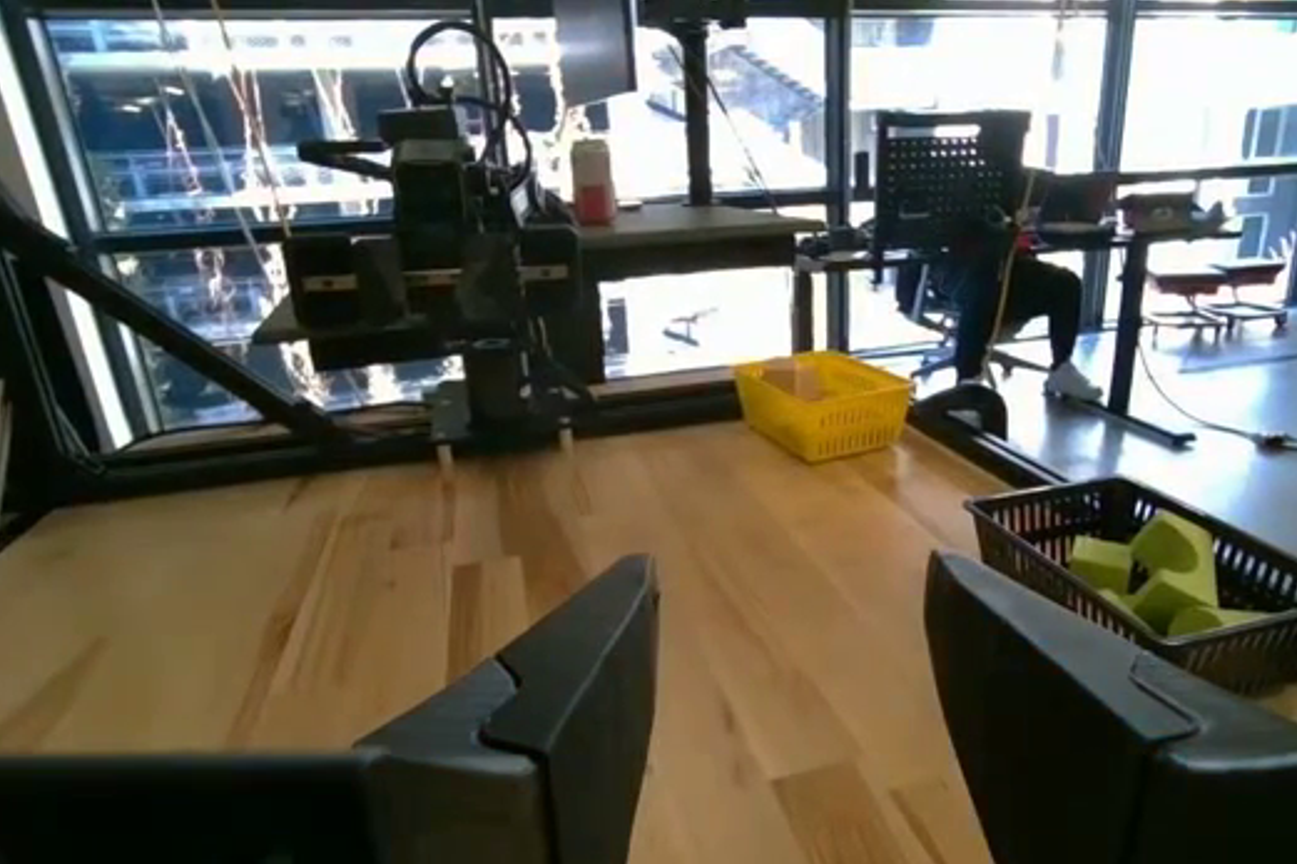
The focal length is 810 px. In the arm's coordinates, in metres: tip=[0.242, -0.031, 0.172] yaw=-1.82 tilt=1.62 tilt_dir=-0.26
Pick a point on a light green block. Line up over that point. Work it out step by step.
Light green block: pixel (1099, 558)
Where the gripper would land: below the image
Error right in the image ~ 0.186 m
Error up in the image ~ 0.296 m
Image right, in the arm's axes = (cos(yaw), sin(yaw)) = (cos(-1.82), sin(-1.82)) = (-0.247, -0.969)
Image up, in the arm's axes = (-sin(yaw), cos(yaw)) = (0.969, -0.247)
Move = error right * image right + error up * image up = 0.186 * (-0.247, -0.969) + 0.296 * (0.969, -0.247) = (0.241, -0.253) m
Goal = tip + move = (0.242, -0.031) + (0.241, -0.253) = (0.483, -0.284) m
Distance to move = sqrt(0.241**2 + (-0.253)**2) = 0.349 m
Already lined up (within 0.02 m)? 0.349 >= 0.02, so no
